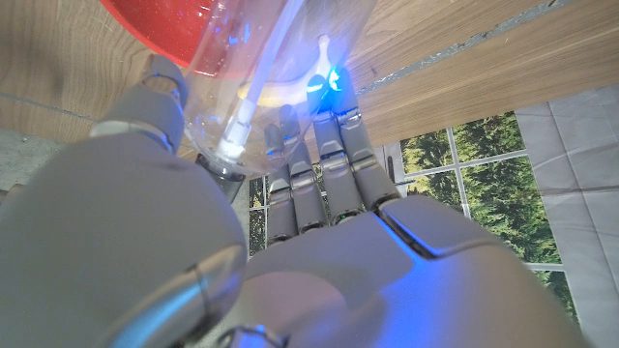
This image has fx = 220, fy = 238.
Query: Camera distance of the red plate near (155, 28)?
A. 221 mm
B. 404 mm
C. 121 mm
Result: A. 221 mm
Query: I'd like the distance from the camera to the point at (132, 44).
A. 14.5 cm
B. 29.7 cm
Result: B. 29.7 cm
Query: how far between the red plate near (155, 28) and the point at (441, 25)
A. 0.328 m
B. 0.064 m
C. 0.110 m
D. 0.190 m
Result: A. 0.328 m
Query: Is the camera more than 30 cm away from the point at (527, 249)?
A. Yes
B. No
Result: A. Yes
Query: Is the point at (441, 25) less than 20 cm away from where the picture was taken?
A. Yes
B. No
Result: B. No
